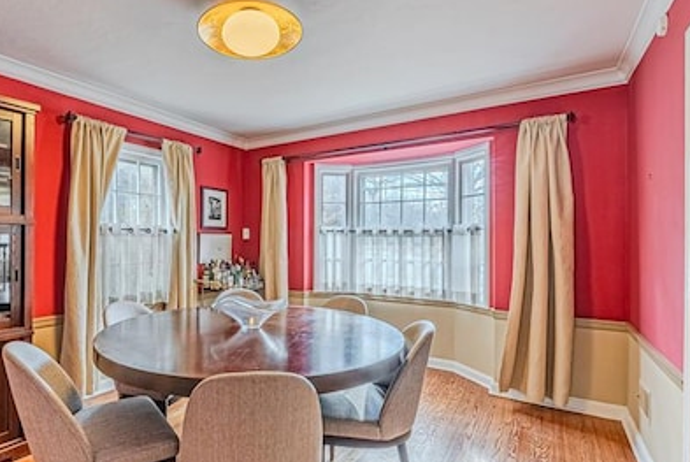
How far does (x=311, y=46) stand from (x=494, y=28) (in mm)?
990

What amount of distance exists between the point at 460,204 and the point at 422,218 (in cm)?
38

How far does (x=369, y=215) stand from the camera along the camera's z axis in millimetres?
4655

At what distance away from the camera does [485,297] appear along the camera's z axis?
3.98 metres

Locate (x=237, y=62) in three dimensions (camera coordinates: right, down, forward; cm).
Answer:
(-71, -108, 281)

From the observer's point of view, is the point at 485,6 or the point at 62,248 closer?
the point at 485,6

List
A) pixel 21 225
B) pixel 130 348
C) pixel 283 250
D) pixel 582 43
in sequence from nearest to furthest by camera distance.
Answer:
1. pixel 130 348
2. pixel 21 225
3. pixel 582 43
4. pixel 283 250

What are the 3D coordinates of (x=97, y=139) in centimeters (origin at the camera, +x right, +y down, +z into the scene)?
(-186, -68, 307)

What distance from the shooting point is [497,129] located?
3.74 meters

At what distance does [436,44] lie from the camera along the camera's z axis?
274 centimetres

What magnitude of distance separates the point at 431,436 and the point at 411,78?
239 centimetres

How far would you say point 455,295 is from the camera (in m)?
4.21

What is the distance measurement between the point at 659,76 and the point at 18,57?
3596 millimetres

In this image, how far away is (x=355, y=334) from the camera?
2147 mm

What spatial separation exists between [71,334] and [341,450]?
1.97 metres

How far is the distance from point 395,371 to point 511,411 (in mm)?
1940

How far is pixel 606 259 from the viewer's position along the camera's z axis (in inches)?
133

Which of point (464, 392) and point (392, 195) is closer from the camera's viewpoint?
point (464, 392)

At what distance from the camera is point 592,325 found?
3.39 metres

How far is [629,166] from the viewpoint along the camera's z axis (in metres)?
3.28

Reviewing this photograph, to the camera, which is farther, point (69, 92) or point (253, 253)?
point (253, 253)

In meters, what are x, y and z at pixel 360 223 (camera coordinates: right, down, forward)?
(0.11, -0.06, 4.68)

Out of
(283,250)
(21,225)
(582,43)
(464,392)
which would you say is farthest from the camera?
(283,250)
